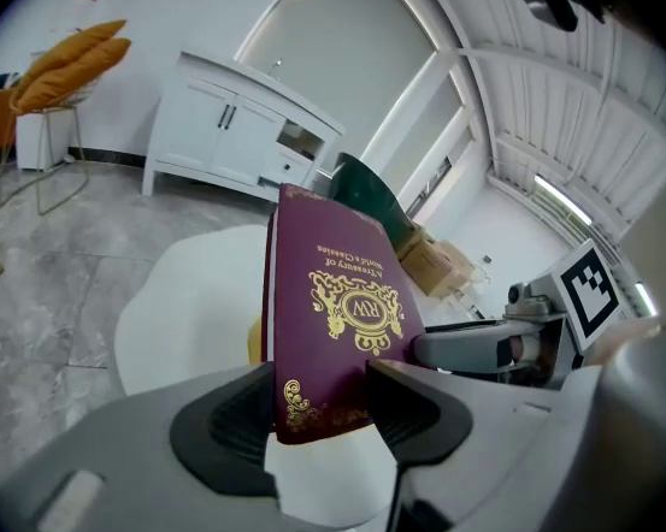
The camera depth at point column 218, row 248 is 0.4m.
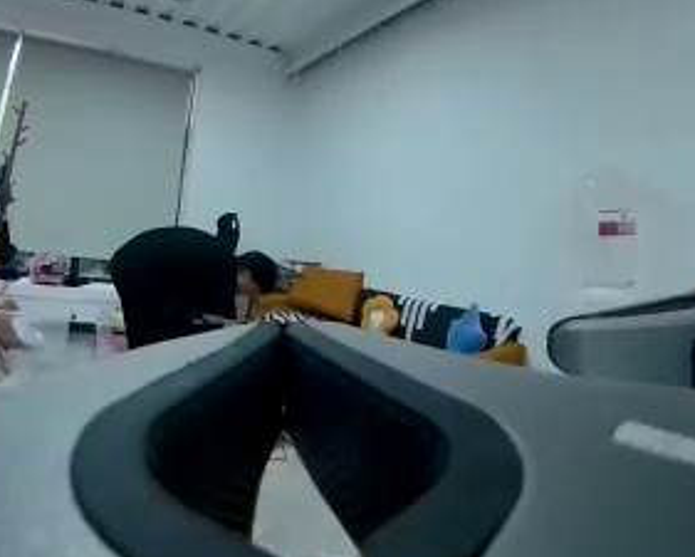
The camera depth at point column 416, row 23 is 2.3m.
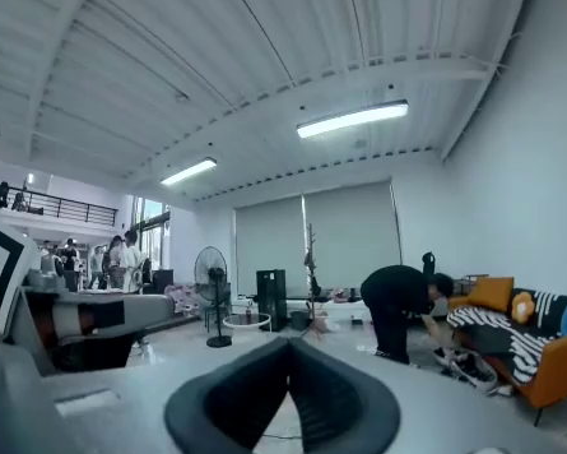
The camera depth at point column 264, row 295 is 3.2m.
